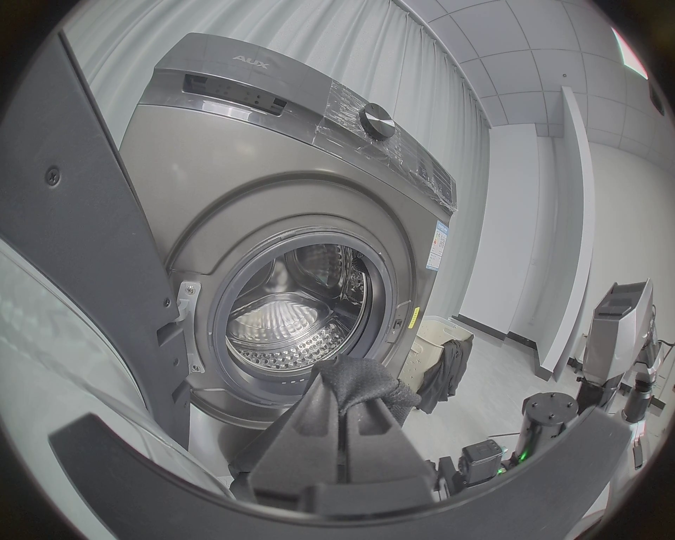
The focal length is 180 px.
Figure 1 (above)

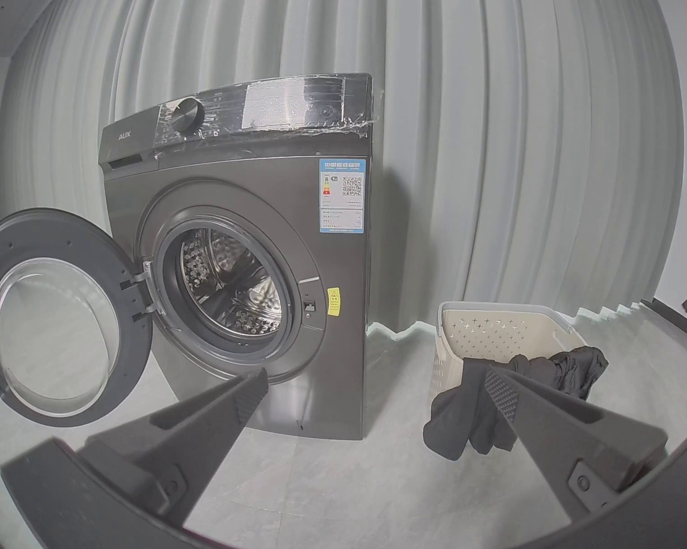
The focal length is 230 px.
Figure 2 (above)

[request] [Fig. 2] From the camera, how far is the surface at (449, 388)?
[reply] roughly 475 mm
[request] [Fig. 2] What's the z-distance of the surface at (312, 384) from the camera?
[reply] roughly 506 mm
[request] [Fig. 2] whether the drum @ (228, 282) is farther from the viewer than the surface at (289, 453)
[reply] yes
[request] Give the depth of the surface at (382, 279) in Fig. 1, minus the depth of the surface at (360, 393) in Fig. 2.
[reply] -178 mm
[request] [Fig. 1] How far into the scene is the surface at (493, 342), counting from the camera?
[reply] roughly 1594 mm
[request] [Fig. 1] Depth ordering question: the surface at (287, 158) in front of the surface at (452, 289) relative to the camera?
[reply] yes
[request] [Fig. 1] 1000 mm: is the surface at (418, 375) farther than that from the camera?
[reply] no
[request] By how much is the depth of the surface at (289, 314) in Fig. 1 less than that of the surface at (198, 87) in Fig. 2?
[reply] 151 mm
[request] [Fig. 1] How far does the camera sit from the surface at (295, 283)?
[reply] roughly 556 mm
